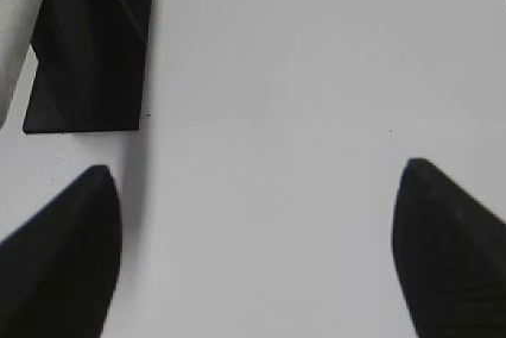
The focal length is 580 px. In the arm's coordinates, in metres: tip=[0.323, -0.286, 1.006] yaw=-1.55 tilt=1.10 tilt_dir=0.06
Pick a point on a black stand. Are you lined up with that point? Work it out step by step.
Black stand: at (88, 51)
Spot straight below the gripper: below the picture
Gap right in the picture ≈ -0.123 m
Gap up in the picture ≈ 0.206 m
Picture right, in the arm's axes = (cos(yaw), sin(yaw)) = (cos(-1.55), sin(-1.55)) = (0.021, -1.000)
Picture up, in the arm's axes = (-sin(yaw), cos(yaw)) = (1.000, 0.021)
Move = gap right · picture right + gap up · picture up = -0.123 · (0.021, -1.000) + 0.206 · (1.000, 0.021) = (0.203, 0.127) m
Target = tip + move = (0.323, -0.286) + (0.203, 0.127) = (0.526, -0.159) m
Length of the move = √(0.203² + 0.127²) = 0.239 m
Lined up (within 0.02 m)? 0.239 ≥ 0.02, so no
